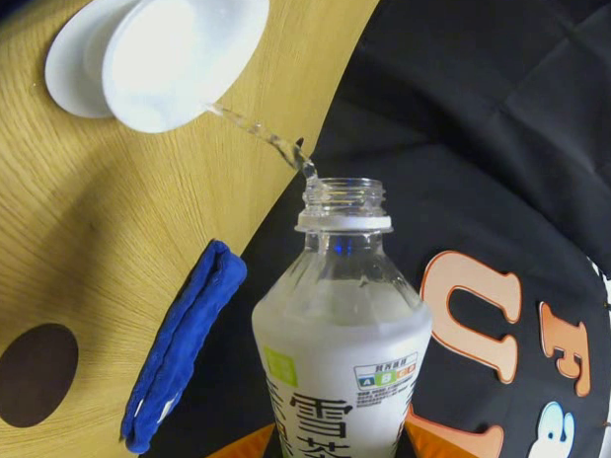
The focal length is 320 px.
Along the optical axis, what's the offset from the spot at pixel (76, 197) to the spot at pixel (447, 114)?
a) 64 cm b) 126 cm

a) 64 cm

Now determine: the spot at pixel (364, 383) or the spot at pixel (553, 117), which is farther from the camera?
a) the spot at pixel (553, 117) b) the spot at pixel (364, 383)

a) the spot at pixel (553, 117)

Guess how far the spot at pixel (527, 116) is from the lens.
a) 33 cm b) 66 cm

b) 66 cm

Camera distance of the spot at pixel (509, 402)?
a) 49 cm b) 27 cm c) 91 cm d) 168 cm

a) 49 cm

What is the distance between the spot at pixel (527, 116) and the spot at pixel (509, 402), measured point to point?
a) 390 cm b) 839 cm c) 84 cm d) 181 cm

c) 84 cm

